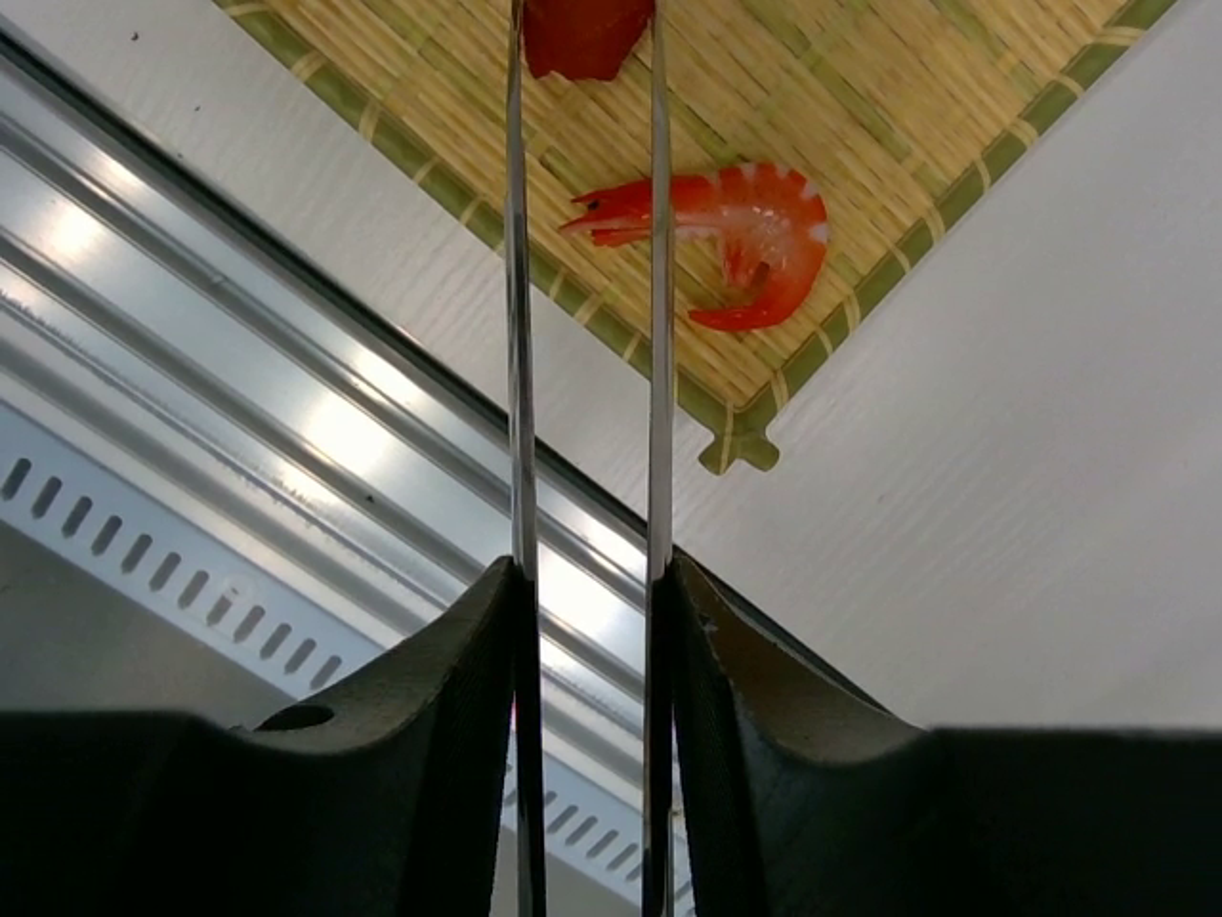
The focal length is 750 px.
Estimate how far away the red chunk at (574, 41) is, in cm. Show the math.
Actual span ≈ 3.0 cm
Edges: (526, 41), (638, 41)
Span in the image = 638 - 526 = 112 px
Depth = focal length * actual span / span in the image = 750 * 3.0 / 112 = 20.1 cm
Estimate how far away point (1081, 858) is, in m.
0.03
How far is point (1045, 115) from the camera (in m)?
0.21
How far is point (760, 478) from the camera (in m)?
0.25
